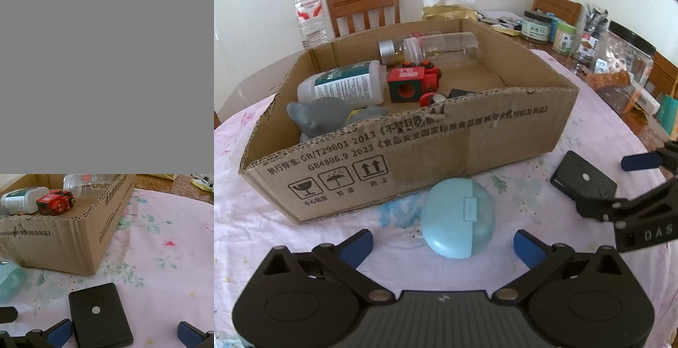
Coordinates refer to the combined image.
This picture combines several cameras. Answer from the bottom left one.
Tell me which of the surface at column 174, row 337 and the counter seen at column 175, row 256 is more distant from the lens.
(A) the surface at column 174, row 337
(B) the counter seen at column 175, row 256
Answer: B
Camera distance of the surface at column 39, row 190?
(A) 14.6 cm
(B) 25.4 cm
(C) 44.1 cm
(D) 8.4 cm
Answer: B
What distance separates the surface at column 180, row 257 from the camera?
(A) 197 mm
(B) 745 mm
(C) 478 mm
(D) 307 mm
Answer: A
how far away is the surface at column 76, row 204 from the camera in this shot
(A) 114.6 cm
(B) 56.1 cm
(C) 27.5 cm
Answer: C
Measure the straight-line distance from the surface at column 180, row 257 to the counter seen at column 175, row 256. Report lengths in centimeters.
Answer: 0.8 cm.
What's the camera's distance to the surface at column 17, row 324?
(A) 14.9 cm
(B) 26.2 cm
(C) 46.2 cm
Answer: A
